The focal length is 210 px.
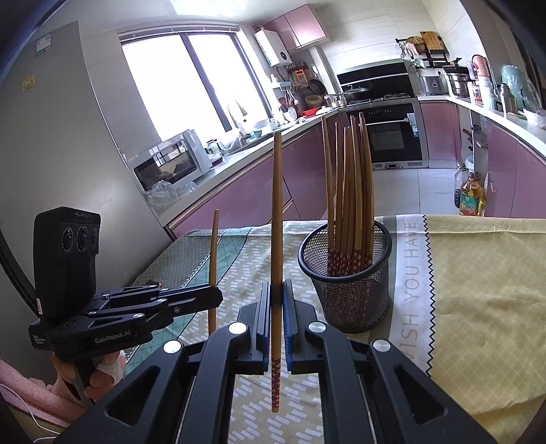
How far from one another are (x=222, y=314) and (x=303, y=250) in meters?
0.18

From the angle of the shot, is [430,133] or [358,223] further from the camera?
[430,133]

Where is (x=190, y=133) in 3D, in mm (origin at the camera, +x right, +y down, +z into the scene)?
(-415, -512, 898)

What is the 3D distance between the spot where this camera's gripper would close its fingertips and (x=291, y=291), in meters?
0.03

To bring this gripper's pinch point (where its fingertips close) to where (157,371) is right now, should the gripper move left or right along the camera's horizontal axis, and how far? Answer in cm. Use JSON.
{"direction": "left", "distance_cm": 4.2}

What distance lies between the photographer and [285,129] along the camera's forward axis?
68.26 inches

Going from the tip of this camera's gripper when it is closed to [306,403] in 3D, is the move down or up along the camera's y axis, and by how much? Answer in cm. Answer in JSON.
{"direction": "down", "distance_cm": 12.8}

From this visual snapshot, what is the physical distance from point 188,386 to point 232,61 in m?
2.55

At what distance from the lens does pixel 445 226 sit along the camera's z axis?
0.24 meters

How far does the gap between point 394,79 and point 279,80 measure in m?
1.35

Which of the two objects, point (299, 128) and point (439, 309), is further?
point (299, 128)

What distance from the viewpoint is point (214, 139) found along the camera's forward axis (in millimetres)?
1477

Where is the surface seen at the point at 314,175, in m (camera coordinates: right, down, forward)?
(0.302, -0.459, 1.524)

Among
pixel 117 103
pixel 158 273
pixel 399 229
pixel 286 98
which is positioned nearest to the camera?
pixel 399 229

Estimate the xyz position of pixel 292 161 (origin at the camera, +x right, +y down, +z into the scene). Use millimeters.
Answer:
(119, -481, 1291)

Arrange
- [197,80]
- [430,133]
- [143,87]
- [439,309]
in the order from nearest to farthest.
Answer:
1. [439,309]
2. [143,87]
3. [197,80]
4. [430,133]

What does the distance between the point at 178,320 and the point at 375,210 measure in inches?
64.37

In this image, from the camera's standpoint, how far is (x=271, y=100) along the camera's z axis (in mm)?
2026

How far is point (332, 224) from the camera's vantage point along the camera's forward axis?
0.700 feet

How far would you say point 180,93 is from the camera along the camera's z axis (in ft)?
4.19

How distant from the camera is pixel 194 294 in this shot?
0.15m

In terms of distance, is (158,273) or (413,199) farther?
(413,199)

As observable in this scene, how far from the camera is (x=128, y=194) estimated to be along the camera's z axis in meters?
0.50

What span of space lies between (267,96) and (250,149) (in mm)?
1406

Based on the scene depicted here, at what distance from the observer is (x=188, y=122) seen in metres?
1.38

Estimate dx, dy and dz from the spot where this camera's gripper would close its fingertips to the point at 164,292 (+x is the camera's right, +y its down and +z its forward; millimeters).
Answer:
(-95, 11, 27)

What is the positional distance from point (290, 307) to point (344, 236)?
0.446ft
